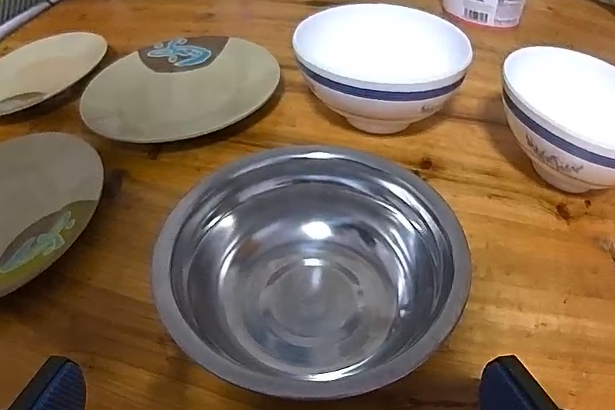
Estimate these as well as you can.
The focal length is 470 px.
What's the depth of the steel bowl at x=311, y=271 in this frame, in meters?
I'd say 0.228 meters.

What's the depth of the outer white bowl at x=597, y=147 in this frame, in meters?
I'd say 0.197 meters.

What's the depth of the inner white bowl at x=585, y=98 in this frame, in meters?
I'd say 0.259 meters.

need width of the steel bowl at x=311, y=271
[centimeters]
I'd estimate 12.9 centimeters.

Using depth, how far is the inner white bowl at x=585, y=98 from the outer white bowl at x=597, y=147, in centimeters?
Estimated: 8.8 centimeters.

